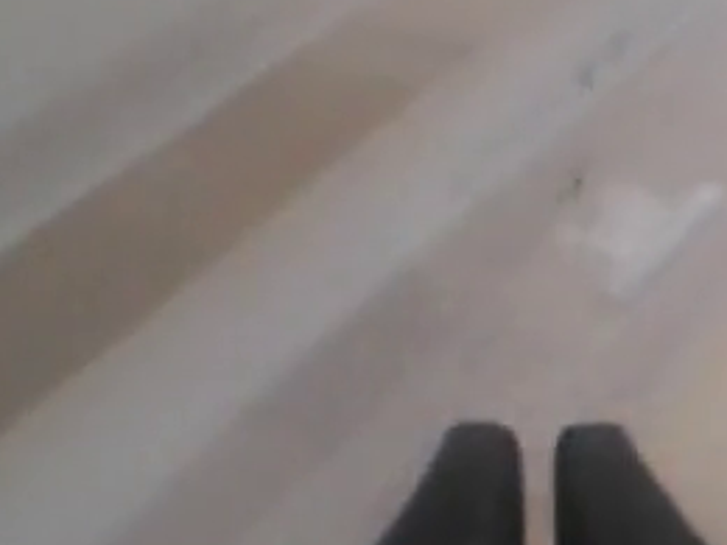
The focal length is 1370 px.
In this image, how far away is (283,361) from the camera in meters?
0.35

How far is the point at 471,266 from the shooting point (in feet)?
1.20

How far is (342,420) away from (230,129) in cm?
13.1

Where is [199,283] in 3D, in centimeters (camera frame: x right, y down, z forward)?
(-4.3, 0.3, 38.0)

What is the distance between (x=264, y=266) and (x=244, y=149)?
0.186 feet

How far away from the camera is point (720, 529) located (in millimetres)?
287

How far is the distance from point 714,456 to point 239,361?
0.12 meters

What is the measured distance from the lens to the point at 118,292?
15.09 inches

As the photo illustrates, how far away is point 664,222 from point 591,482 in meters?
0.27

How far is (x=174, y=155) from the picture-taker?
0.43m

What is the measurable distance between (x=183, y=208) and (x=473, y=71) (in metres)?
0.10

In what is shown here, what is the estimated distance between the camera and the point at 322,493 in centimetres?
31.9

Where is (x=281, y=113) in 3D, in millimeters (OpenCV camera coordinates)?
(-26, -50, 434)

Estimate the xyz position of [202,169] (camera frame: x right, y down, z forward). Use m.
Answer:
(-0.047, -0.031, 0.419)

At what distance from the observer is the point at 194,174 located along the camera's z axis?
0.42m

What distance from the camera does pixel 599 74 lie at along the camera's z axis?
0.42 meters

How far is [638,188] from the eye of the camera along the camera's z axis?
37.6cm

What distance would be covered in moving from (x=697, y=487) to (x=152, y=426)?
0.432 ft
